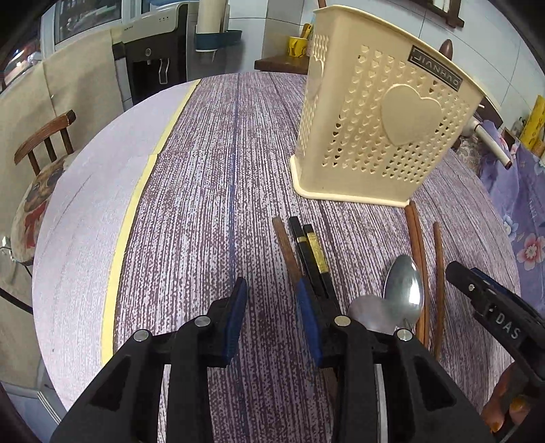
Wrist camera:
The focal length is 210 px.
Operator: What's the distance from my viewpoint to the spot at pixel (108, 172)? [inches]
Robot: Looks like 6.9in.
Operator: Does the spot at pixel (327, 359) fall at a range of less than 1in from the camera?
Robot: No
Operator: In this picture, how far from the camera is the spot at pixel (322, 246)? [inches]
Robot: Somewhere near 6.1in.
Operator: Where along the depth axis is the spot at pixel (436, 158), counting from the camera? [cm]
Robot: About 13.6cm from the camera.
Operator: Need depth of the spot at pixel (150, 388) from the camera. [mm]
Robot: About 45mm from the camera.
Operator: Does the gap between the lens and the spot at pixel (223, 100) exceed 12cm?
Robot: Yes
